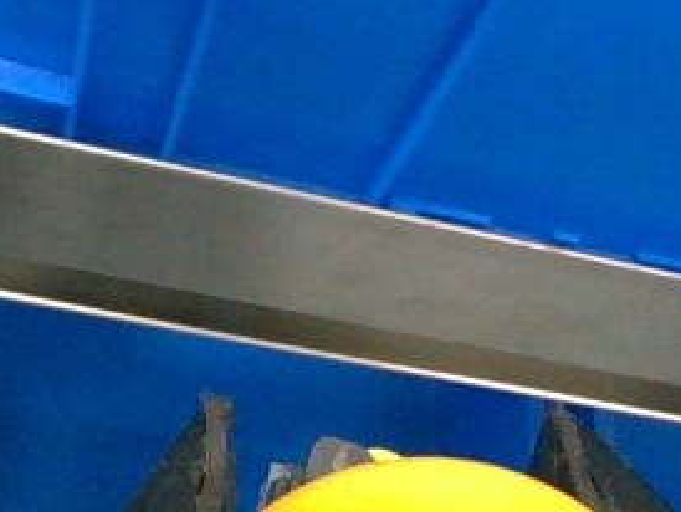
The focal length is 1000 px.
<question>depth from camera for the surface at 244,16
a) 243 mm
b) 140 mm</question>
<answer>a</answer>
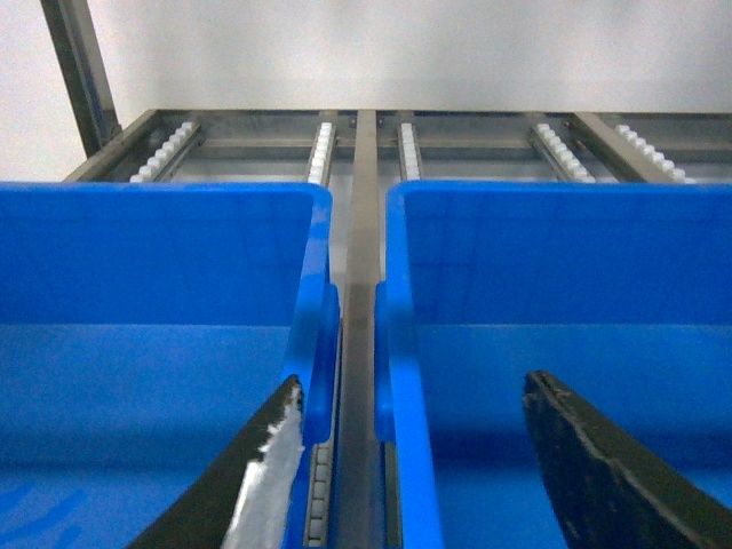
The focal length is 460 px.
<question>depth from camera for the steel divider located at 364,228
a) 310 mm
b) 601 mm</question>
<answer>b</answer>
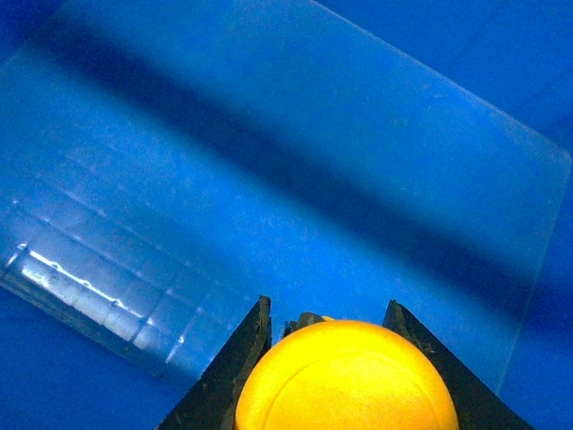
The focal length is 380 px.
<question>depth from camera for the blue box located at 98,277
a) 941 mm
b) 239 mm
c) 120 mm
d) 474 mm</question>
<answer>b</answer>
